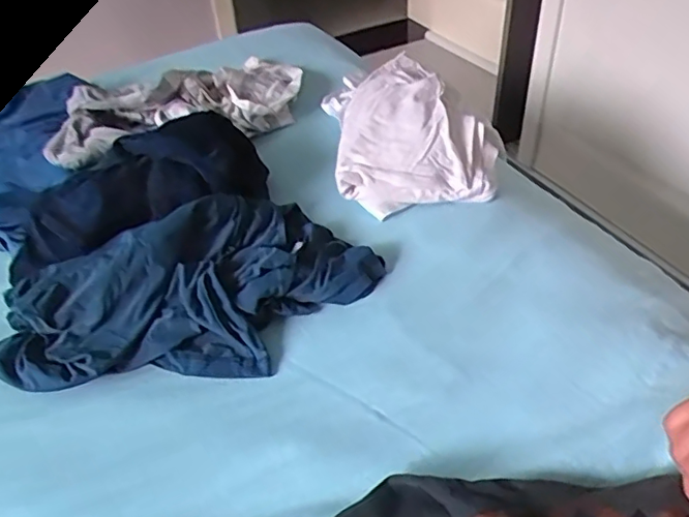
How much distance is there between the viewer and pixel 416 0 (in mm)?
2425

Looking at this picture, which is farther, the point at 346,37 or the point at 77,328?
the point at 346,37

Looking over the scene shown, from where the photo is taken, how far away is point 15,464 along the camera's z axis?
0.457 m

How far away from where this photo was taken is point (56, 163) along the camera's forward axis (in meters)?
0.671

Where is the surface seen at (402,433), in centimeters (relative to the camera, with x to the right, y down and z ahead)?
(4.4, 13.3, 46.1)

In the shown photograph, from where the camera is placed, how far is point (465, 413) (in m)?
0.475

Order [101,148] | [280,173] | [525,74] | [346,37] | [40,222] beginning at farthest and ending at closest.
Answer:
[346,37] > [525,74] > [280,173] > [101,148] > [40,222]

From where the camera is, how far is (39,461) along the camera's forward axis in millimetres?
458

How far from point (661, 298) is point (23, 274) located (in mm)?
589

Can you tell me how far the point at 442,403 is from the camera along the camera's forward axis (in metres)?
0.481

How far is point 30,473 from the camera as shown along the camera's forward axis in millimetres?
451

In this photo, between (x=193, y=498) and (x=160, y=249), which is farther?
(x=160, y=249)

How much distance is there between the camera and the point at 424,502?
410 millimetres

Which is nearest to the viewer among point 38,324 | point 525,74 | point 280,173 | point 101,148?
point 38,324

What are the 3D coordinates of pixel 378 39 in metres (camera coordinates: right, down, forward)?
(0.153, -0.997, 2.767)

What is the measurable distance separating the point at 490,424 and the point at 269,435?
171 millimetres

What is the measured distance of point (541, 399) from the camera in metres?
0.480

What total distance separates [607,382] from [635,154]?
145.4cm

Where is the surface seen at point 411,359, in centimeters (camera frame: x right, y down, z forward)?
(5.7, 8.6, 51.6)

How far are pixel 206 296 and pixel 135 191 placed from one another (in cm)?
13.5

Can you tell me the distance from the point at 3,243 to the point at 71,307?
160mm

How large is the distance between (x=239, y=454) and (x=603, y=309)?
337mm

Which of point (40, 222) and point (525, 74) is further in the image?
point (525, 74)
